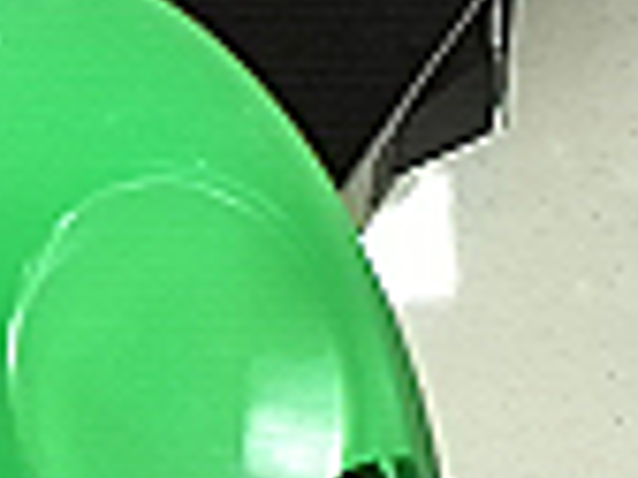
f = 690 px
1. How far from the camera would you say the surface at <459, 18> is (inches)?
14.5
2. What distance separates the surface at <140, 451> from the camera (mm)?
178
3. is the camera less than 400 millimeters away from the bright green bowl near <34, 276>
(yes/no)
yes
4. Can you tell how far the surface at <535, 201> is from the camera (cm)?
68.8
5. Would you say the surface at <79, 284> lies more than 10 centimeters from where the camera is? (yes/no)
yes
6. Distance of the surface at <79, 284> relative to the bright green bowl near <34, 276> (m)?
0.014
